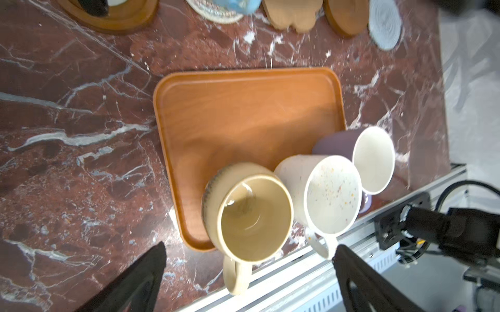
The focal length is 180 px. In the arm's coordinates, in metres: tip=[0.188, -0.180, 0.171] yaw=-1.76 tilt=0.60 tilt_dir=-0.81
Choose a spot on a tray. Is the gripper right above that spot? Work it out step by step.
Tray: pixel (257, 116)
Going straight down, the gripper lands at: (218, 216)
Offset right in the image ≈ 0.081 m
Offset up in the image ≈ 0.110 m
Image right, in the arm's axes = (cos(yaw), sin(yaw)) = (cos(-1.76), sin(-1.76)) = (-0.188, -0.982)
Image up, in the arm's axes = (-sin(yaw), cos(yaw)) = (0.982, -0.188)
Move = offset right × image right + offset up × image up = 0.081 × (-0.188, -0.982) + 0.110 × (0.982, -0.188) = (0.093, -0.100) m
Goal = tip + move = (0.188, -0.180) + (0.093, -0.100) = (0.281, -0.280) m
Distance to move = √(0.093² + (-0.100)²) = 0.137 m
Lined up (within 0.02 m)? 0.137 ≥ 0.02, so no
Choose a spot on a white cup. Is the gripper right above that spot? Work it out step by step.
White cup: pixel (322, 180)
Going straight down, the gripper lands at: (218, 216)
Offset right in the image ≈ 0.172 m
Offset up in the image ≈ 0.017 m
Image right, in the arm's axes = (cos(yaw), sin(yaw)) = (cos(-1.76), sin(-1.76)) = (-0.188, -0.982)
Image up, in the arm's axes = (-sin(yaw), cos(yaw)) = (0.982, -0.188)
Move = offset right × image right + offset up × image up = 0.172 × (-0.188, -0.982) + 0.017 × (0.982, -0.188) = (-0.016, -0.172) m
Goal = tip + move = (0.188, -0.180) + (-0.016, -0.172) = (0.172, -0.352) m
Distance to move = √((-0.016)² + (-0.172)²) = 0.173 m
Lined up (within 0.02 m)? 0.173 ≥ 0.02, so no
